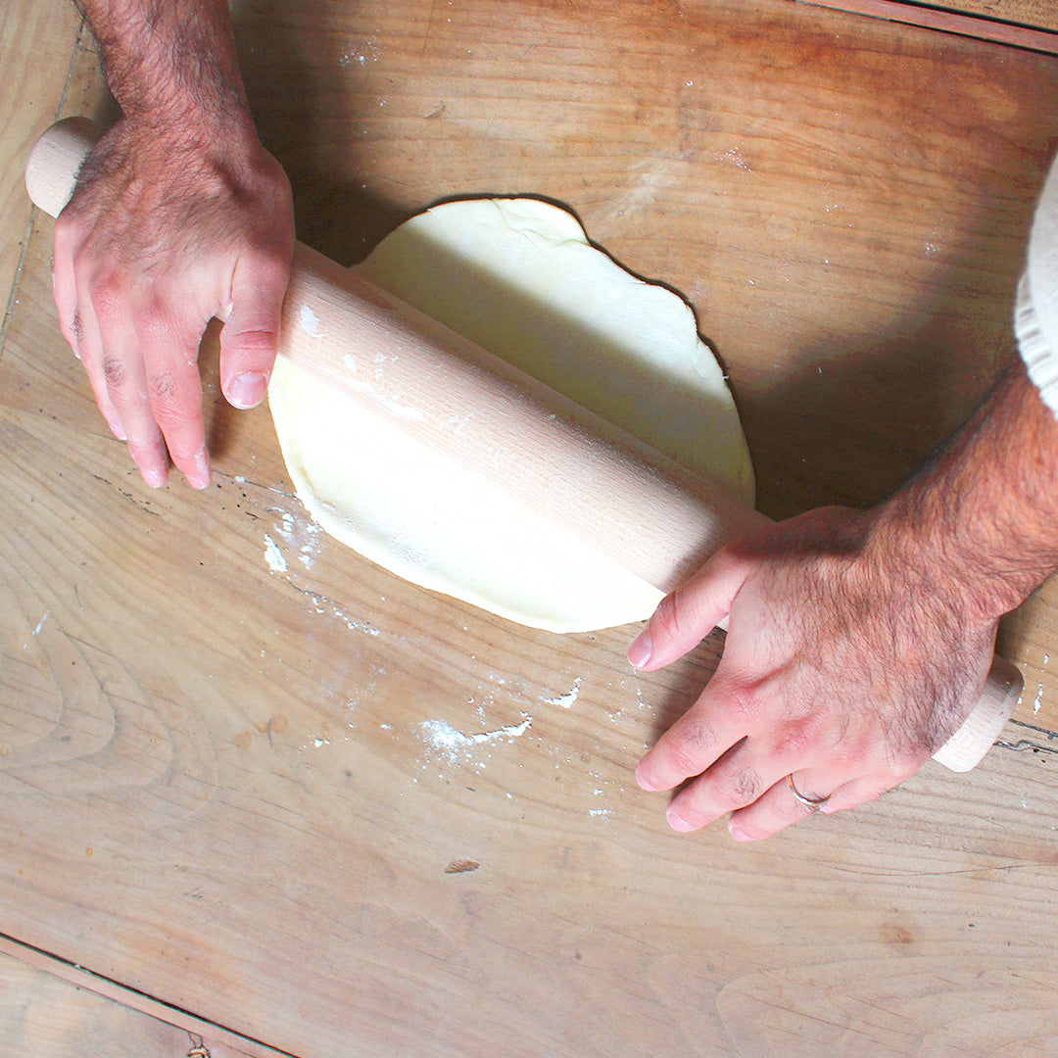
A ruler laid along the rolling pin at pixel column 506, row 428 would read about 461 mm.
From the viewpoint of this photo, the rolling pin at pixel column 506, row 428 is 430 mm away.
The width of the pale dough at pixel column 553, row 343 is 205 mm.
The vector from the pale dough at pixel column 553, row 343 to the rolling pin at pixel column 506, row 428 has a length of 79 mm.
